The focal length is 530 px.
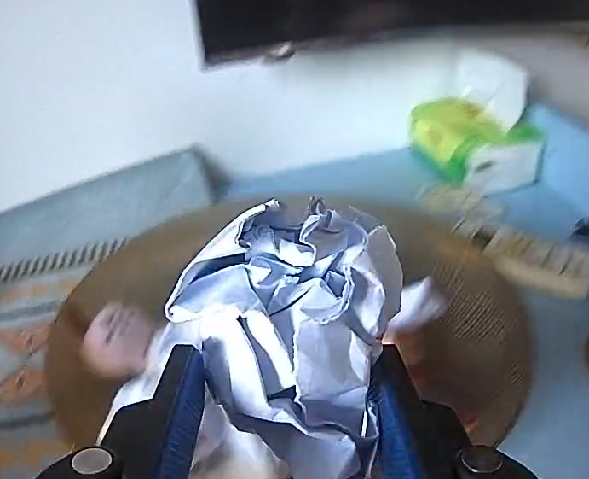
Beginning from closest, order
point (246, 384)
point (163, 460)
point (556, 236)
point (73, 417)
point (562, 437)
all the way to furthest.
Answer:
1. point (163, 460)
2. point (246, 384)
3. point (73, 417)
4. point (562, 437)
5. point (556, 236)

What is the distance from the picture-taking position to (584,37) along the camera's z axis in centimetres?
58.0

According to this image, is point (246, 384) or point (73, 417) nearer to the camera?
point (246, 384)

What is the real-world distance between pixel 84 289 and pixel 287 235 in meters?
0.23

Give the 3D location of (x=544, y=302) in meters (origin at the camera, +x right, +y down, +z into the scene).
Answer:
(0.191, 0.049, 0.369)

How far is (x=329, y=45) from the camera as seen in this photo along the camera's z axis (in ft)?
1.42

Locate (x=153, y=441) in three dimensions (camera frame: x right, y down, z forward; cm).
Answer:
(-2.4, 3.5, 8.3)

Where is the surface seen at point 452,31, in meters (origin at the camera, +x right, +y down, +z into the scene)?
(0.149, -0.193, 0.449)

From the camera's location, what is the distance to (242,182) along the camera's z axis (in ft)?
1.89

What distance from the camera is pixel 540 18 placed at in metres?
0.46

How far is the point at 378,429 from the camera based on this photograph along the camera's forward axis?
0.11 metres

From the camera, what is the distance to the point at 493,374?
0.26 meters

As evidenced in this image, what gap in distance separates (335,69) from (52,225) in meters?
0.35

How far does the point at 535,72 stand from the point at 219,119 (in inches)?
15.63

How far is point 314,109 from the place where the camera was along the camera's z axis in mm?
566

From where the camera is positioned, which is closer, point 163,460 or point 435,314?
point 163,460

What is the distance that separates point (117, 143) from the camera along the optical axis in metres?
0.53

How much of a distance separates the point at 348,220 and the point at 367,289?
0.055 ft

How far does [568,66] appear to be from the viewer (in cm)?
59.7

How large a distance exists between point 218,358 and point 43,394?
29.2 cm

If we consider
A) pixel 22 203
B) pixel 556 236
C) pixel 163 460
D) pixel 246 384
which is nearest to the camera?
pixel 163 460

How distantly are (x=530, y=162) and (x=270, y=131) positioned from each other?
11.10 inches

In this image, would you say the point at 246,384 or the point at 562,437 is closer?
the point at 246,384
